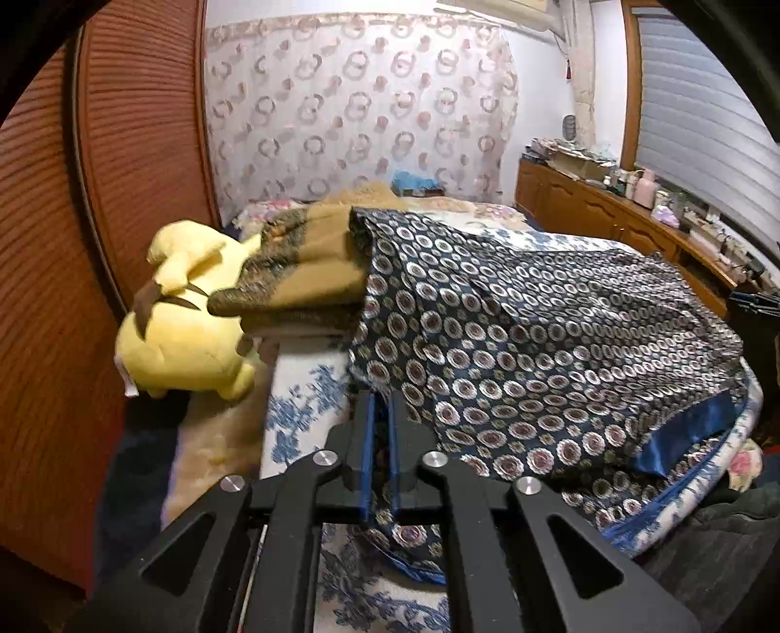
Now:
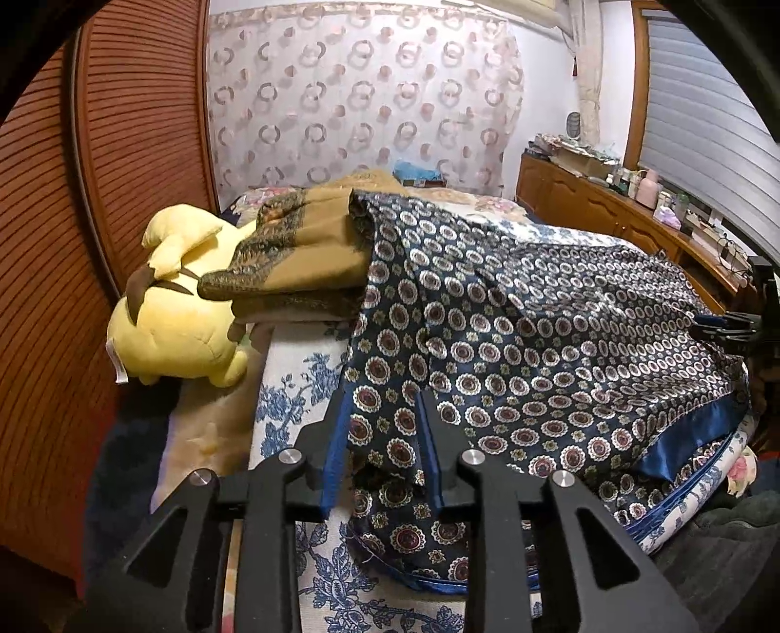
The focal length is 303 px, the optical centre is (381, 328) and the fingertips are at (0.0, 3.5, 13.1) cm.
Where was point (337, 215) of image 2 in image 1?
[337, 232]
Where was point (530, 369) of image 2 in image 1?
[524, 373]
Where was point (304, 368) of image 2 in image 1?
[310, 379]
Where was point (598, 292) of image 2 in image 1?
[592, 297]
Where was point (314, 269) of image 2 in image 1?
[317, 285]
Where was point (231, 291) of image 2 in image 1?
[239, 308]
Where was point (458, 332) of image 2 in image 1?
[454, 339]
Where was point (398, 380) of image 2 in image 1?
[397, 383]
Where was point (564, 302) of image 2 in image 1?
[557, 308]
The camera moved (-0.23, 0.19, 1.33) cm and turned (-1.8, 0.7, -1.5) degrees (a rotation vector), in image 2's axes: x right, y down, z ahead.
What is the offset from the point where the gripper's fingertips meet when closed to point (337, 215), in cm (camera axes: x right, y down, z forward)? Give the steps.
In image 1: (337, 232)
Lens distortion: small
With the camera's turn undone = (337, 232) rotated by (1.8, -0.7, 1.5) degrees = (335, 220)
Disparity in y = 220 - 215 = 5 px, too small to triangulate
Depth ~ 27.2 cm
Right of the camera ~ -4.2 cm
Down from the camera ~ -10.7 cm
Offset = (right, down, depth) - fingertips = (-4.2, -10.7, 27.2) - (0.0, 3.5, 13.1) = (-4.2, -14.2, 14.1) cm
Is that point where the fingertips would close? no
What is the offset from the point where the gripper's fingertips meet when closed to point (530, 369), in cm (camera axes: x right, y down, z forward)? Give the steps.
In image 1: (524, 373)
Lens distortion: too large to triangulate
Depth ~ 19.1 cm
Right of the camera ~ 10.3 cm
Down from the camera ~ 2.9 cm
Offset = (right, down, depth) - fingertips = (10.3, 2.9, 19.1) - (0.0, 3.5, 13.1) = (10.3, -0.6, 6.0) cm
Is that point where the fingertips would close? no
